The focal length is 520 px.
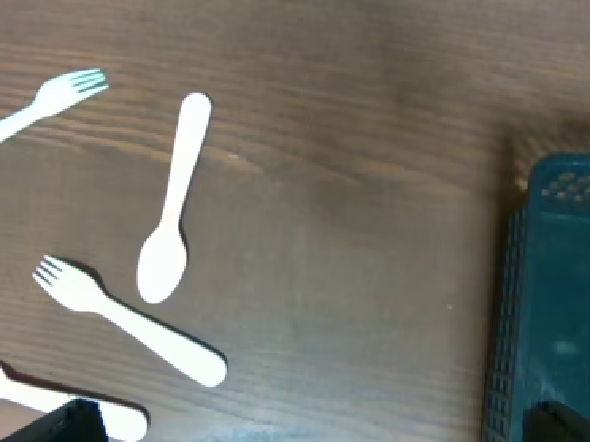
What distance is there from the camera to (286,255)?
0.379 m

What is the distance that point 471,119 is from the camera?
0.395 m

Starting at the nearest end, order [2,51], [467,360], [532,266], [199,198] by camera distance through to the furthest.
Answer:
[532,266]
[467,360]
[199,198]
[2,51]

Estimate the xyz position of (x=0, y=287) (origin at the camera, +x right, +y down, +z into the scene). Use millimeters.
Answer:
(-217, 50, 381)

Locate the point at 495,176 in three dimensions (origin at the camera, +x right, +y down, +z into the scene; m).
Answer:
(0.151, -0.033, 0.386)

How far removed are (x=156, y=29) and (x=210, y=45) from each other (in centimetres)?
4.6

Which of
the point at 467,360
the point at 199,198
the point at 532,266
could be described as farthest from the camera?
the point at 199,198

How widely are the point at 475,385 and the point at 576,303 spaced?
0.313ft

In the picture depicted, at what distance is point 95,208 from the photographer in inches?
15.36

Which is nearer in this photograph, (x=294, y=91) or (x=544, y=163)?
(x=544, y=163)

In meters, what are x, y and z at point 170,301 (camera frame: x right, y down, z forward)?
(-0.090, 0.059, 0.375)

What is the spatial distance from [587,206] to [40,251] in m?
0.398

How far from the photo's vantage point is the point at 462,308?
14.48 inches

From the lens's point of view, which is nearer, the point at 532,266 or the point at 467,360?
the point at 532,266

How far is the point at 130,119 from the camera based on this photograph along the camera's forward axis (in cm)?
40.3

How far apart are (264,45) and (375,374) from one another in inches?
10.45

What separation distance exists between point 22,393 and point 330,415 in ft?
0.723

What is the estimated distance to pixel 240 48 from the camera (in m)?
0.412

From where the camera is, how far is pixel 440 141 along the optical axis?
0.392m

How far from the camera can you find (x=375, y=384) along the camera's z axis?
0.359 metres

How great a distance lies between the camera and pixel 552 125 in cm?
39.2

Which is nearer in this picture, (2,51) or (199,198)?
(199,198)

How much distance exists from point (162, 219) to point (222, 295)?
0.073 metres
